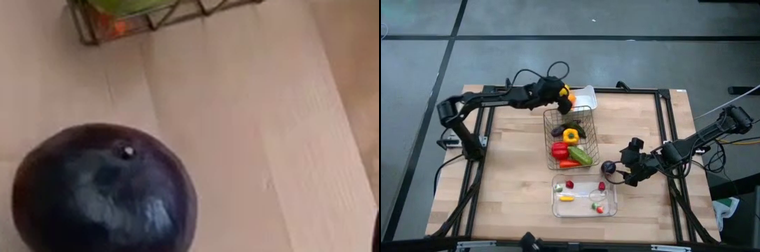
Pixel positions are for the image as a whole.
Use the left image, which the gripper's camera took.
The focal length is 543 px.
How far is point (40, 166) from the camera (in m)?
0.19
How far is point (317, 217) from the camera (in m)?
0.25
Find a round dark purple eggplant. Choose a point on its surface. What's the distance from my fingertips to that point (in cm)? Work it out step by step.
Where the fingertips would meet: at (192, 240), depth ≈ 10.9 cm
Round dark purple eggplant: at (104, 203), depth ≈ 18.5 cm
Ahead = object depth − fingertip depth = 18.5 − 10.9 = 7.6 cm
Right of the fingertips ≈ -2.3 cm
Down from the fingertips ≈ 0.0 cm
Straight-line distance = √(ahead² + right² + down²) = √(7.6² + (-2.3)² + 0.0²) = 7.9 cm
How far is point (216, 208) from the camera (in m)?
0.24
